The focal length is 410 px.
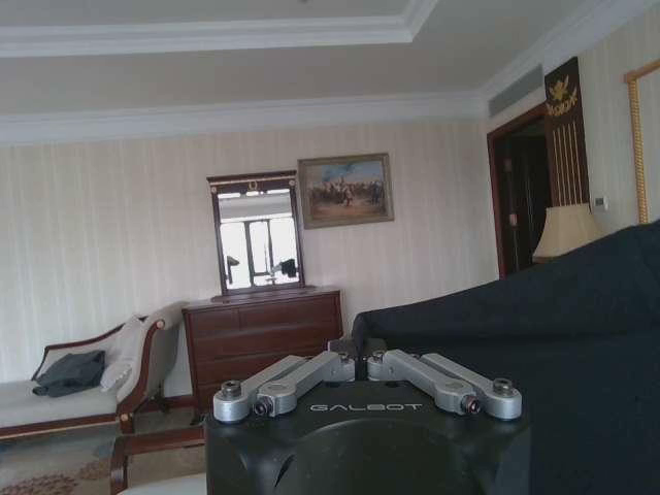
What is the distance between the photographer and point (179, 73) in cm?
273.9

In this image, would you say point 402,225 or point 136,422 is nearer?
point 136,422

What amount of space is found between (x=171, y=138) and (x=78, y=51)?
105.4 cm

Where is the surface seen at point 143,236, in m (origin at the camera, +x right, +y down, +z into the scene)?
(-1.539, -0.133, 3.329)

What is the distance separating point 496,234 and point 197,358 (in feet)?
9.003

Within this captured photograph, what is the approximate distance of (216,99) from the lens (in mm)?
3248

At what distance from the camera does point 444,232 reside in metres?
3.672

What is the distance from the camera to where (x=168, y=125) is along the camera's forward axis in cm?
334.3

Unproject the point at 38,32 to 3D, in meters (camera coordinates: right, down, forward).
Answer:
(-1.646, -1.242, 2.276)

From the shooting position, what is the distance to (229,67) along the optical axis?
2.713m

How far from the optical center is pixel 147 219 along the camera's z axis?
131.23 inches

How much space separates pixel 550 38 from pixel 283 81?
1872mm

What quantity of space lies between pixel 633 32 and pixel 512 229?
172.8cm

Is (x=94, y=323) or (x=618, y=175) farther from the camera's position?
(x=94, y=323)

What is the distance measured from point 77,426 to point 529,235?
371.6 cm

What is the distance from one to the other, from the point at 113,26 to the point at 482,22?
218.8 cm

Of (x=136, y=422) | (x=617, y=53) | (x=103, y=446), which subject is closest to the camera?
(x=617, y=53)

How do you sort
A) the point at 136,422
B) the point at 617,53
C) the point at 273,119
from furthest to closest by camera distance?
the point at 273,119 > the point at 136,422 > the point at 617,53

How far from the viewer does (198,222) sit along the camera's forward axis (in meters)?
3.387

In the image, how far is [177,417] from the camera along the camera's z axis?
10.303 feet

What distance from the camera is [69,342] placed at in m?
3.210

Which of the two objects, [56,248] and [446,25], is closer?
[446,25]

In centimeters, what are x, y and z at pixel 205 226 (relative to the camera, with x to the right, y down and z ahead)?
(-104.8, -22.1, 339.5)
